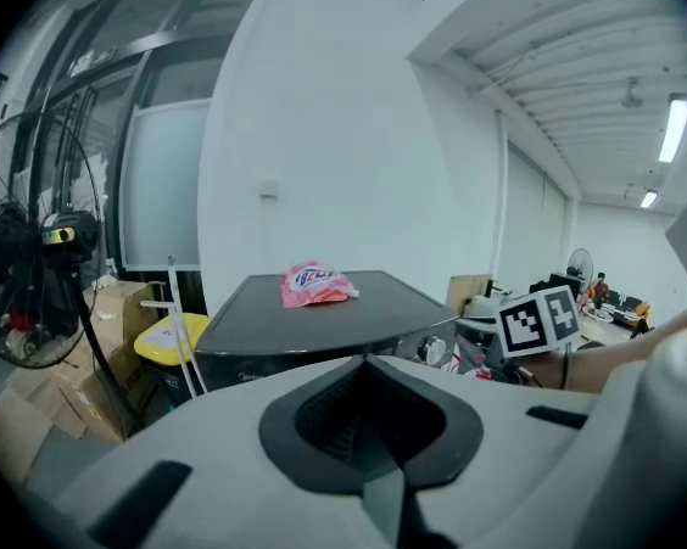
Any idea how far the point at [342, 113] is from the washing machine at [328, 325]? Approx. 112.2 cm
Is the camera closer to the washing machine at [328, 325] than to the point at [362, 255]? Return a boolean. True
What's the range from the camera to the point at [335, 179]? Approx. 94.9 cm
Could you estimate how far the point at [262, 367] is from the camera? Approx. 29.4 cm
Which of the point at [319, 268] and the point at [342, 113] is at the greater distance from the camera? The point at [342, 113]
